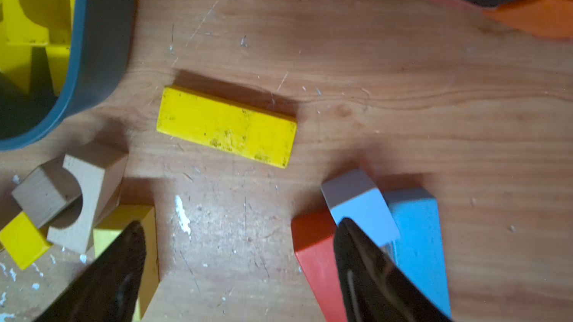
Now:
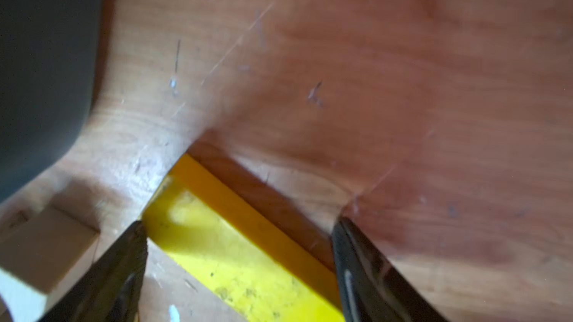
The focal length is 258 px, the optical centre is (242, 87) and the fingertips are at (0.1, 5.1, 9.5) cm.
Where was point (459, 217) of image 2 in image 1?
[322, 94]
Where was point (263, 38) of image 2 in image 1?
[215, 17]
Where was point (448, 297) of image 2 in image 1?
[328, 143]
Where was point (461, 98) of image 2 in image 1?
[309, 33]
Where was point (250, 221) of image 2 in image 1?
[215, 96]
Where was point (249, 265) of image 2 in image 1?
[220, 115]
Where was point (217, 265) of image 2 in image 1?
[205, 126]
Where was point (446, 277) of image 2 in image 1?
[324, 130]
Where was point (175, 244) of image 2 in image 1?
[180, 126]
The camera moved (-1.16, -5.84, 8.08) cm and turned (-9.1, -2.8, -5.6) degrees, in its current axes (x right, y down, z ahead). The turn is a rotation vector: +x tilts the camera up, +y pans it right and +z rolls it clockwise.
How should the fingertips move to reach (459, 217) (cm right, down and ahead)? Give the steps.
In image 1: (322, 94)
Lens distortion: small
Without the rotation = (322, 94) rotated by (9.1, 2.8, 5.6) degrees = (338, 61)
Parallax in y = 61 - 217 = -156 px
Pixels from centre = 61 - 87 = -26 px
Depth = (focal length * move down - pixels from centre * move ahead) / parallax = (258 * (-5.84) - (-26) * 8.08) / (-156) = (-1506.72 - (-210.08)) / (-156) = -1296.64 / (-156) = 8.3 cm
Right of the camera: about 7.0 cm
Down from the camera: about 3.9 cm
From the fingertips = (right, down, depth) - fingertips = (7.0, 3.9, 8.3) - (0.1, 5.1, 9.5) = (6.9, -1.2, -1.2) cm
Between the fingers? no
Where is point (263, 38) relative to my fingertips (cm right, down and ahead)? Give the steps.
In image 1: (215, 17)
Lens distortion: small, but non-square pixels can throw off triangulation
Depth by eye: about 8.8 cm
Right of the camera = (x - centre x) * depth / focal length = (263 - 242) * 8.8 / 258 = 0.7 cm
Down from the camera = (y - centre y) * depth / focal length = (38 - 87) * 8.8 / 258 = -1.7 cm
From the fingertips = (right, down, depth) - fingertips = (0.7, -1.7, 8.8) - (0.1, 5.1, 9.5) = (0.6, -6.8, -0.7) cm
Between the fingers? no
